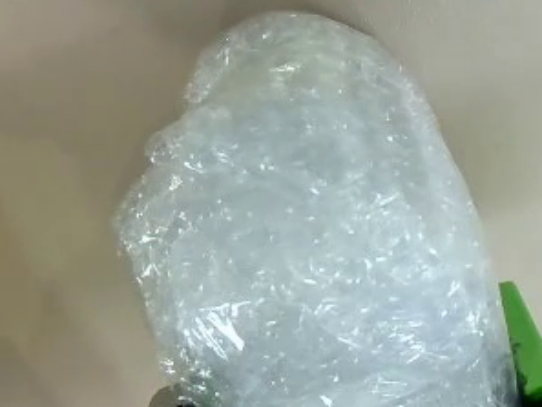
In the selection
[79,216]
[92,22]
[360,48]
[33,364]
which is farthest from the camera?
[33,364]

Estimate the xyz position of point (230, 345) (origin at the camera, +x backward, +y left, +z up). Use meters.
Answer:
(-0.099, 0.006, -0.022)

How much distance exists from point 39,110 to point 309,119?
0.306 ft

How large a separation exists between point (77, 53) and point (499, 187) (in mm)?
117

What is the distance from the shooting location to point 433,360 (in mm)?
101

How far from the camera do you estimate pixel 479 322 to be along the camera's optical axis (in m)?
0.10

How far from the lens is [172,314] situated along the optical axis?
3.91 inches

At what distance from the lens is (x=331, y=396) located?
10.3 centimetres

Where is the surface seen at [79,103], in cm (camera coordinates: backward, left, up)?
(-16.3, 4.9, 2.5)

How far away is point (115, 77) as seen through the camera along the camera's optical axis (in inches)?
6.27

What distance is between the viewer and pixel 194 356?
0.331 ft

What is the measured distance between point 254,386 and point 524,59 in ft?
0.35

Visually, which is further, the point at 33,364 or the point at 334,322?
the point at 33,364

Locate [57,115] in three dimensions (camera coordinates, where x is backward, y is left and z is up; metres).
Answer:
(-0.165, 0.056, 0.022)

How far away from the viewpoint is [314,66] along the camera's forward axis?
112 mm

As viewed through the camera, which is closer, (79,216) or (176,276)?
(176,276)

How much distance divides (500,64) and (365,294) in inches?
3.50

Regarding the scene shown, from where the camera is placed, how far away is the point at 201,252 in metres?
0.10

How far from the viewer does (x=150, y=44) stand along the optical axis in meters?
0.15

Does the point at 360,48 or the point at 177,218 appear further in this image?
the point at 360,48

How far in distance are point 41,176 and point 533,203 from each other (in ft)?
0.45

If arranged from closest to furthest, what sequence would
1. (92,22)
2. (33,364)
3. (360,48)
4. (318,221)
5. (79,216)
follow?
(318,221) → (360,48) → (92,22) → (79,216) → (33,364)
